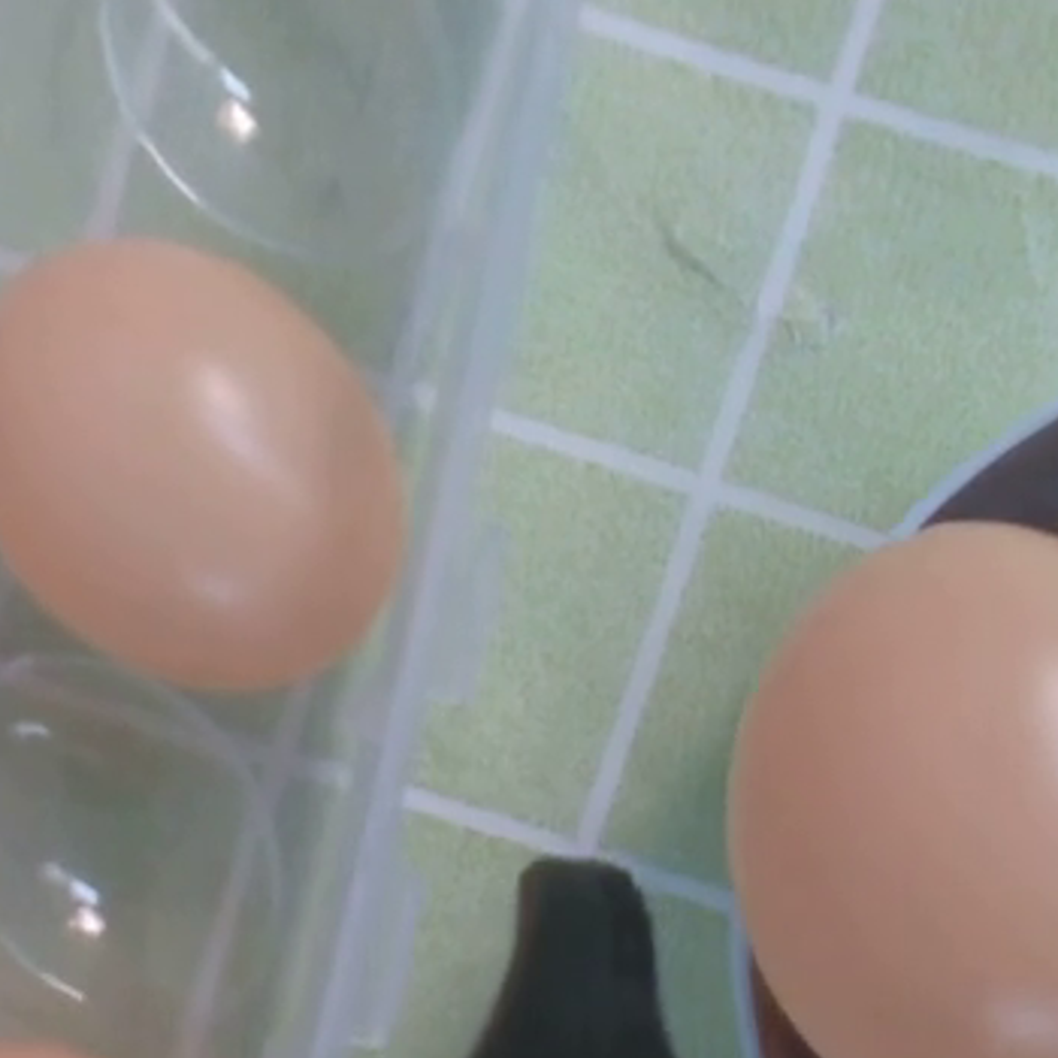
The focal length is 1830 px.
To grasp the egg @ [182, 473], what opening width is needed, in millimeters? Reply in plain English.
Looks like 51 mm.
